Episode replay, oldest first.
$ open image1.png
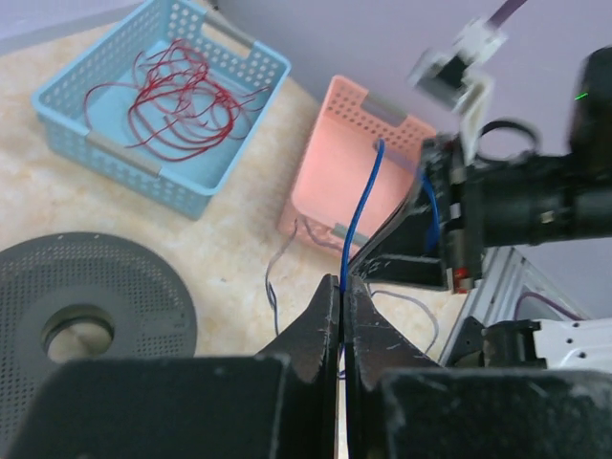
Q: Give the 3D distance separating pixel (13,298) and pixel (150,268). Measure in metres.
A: Around 0.111 m, point to point.
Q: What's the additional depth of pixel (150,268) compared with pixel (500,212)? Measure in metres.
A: Roughly 0.180 m.
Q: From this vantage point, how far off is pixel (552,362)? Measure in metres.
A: 0.439 m, roughly.
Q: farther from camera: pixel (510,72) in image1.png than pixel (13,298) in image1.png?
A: yes
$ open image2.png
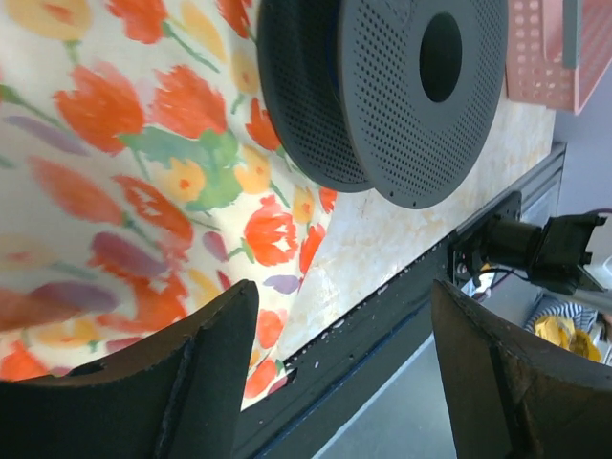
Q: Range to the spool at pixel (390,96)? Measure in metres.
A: About 0.228 m.
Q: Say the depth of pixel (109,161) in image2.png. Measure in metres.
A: Maybe 0.193 m.
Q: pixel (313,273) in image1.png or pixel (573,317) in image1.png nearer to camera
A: Pixel (313,273) in image1.png sits closer.
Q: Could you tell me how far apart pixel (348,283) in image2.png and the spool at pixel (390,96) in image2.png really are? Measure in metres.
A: Around 0.183 m, point to point.
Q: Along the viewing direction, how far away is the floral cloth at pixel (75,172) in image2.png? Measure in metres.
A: It's about 0.161 m away.
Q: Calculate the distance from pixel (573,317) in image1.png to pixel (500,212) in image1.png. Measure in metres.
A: Estimated: 0.658 m.
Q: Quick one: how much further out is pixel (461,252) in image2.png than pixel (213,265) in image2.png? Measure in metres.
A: 0.281 m.
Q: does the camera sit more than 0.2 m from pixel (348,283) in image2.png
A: yes
